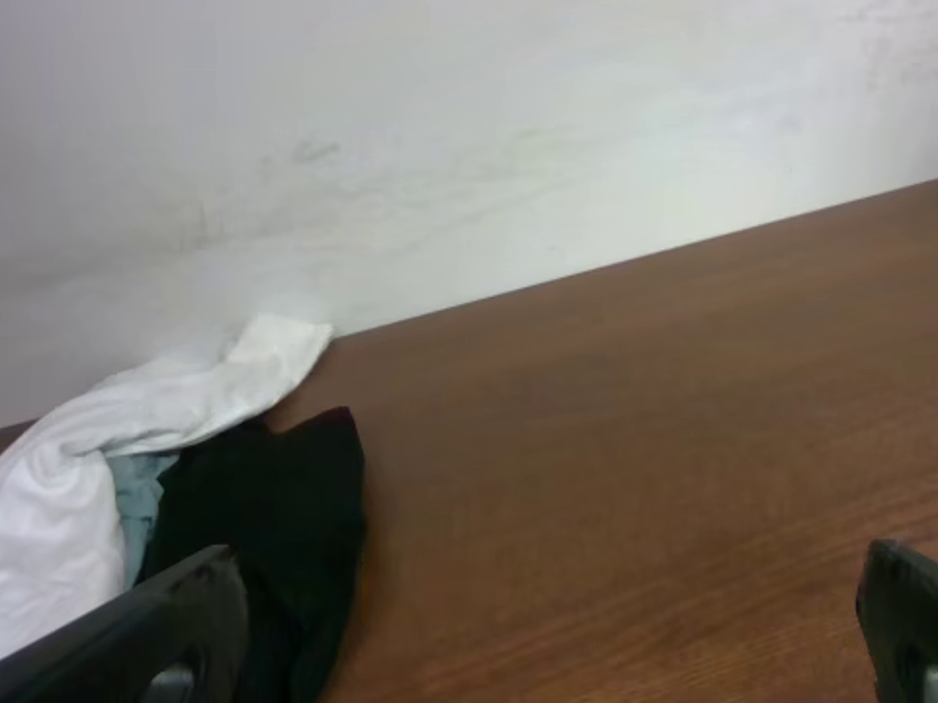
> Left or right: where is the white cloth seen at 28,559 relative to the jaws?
Left.
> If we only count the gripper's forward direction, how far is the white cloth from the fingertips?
~18.0 cm.
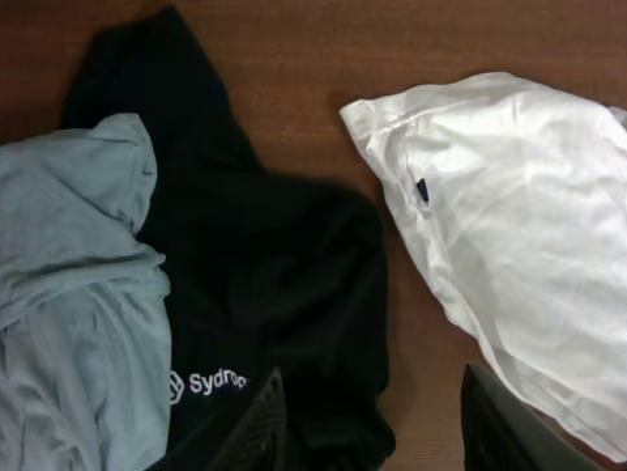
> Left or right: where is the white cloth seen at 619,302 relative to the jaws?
Right.
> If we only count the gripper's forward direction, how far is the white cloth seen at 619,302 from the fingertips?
~18.5 cm.
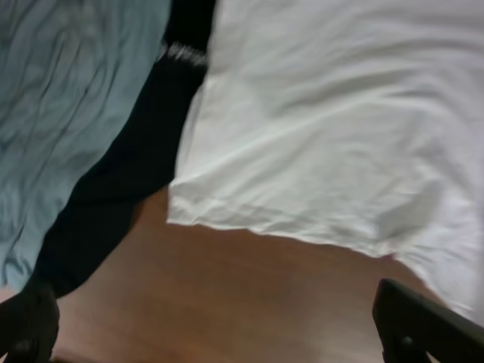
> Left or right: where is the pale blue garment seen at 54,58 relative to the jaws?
Left.
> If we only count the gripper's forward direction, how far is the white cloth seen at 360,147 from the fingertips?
~28.6 cm.
